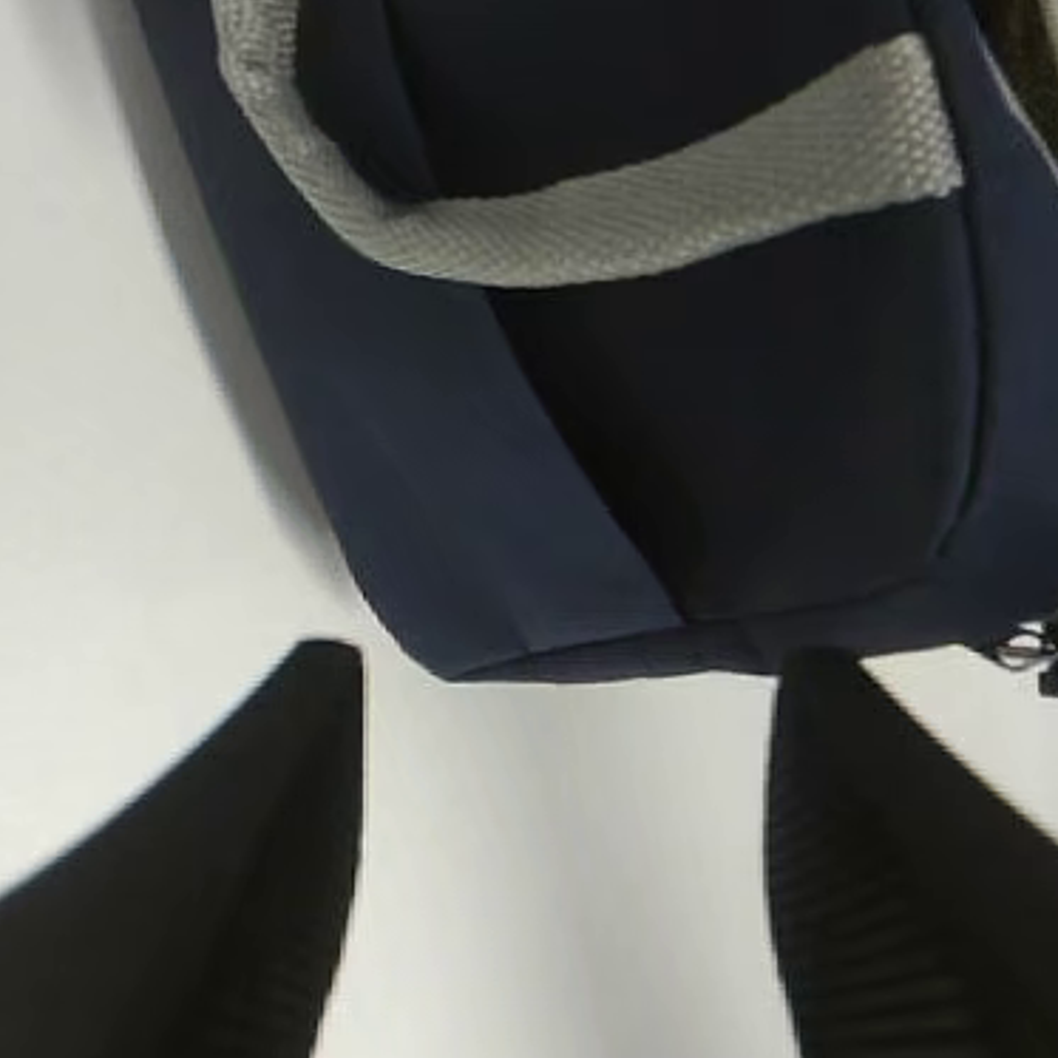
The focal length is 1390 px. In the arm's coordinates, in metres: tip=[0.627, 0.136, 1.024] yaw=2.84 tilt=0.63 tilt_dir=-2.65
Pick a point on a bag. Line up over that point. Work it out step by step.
Bag: pixel (741, 353)
Going straight down, the gripper lands at: (117, 609)
Offset right in the picture: about 0.056 m
Offset up in the picture: about 0.046 m
Picture right, in the arm's axes = (cos(yaw), sin(yaw)) = (cos(2.84), sin(2.84)) = (-0.955, 0.297)
Picture up, in the arm's axes = (-sin(yaw), cos(yaw)) = (-0.297, -0.955)
Move = offset right * picture right + offset up * picture up = 0.056 * (-0.955, 0.297) + 0.046 * (-0.297, -0.955) = (-0.067, -0.027) m
New position = tip + move = (0.627, 0.136) + (-0.067, -0.027) = (0.560, 0.109) m
Distance to move = sqrt((-0.067)^2 + (-0.027)^2) = 0.072 m
Lined up before moving (within 0.02 m)? 0.072 >= 0.02, so no
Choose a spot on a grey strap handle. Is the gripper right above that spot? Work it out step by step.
Grey strap handle: pixel (772, 180)
Going straight down, the gripper lands at: (117, 609)
Offset right in the picture: about 0.046 m
Offset up in the picture: about 0.066 m
Picture right, in the arm's axes = (cos(yaw), sin(yaw)) = (cos(2.84), sin(2.84)) = (-0.955, 0.297)
Picture up, in the arm's axes = (-sin(yaw), cos(yaw)) = (-0.297, -0.955)
Move = offset right * picture right + offset up * picture up = 0.046 * (-0.955, 0.297) + 0.066 * (-0.297, -0.955) = (-0.064, -0.049) m
New position = tip + move = (0.627, 0.136) + (-0.064, -0.049) = (0.563, 0.087) m
Distance to move = sqrt((-0.064)^2 + (-0.049)^2) = 0.081 m
Lined up (within 0.02 m)? 0.081 >= 0.02, so no
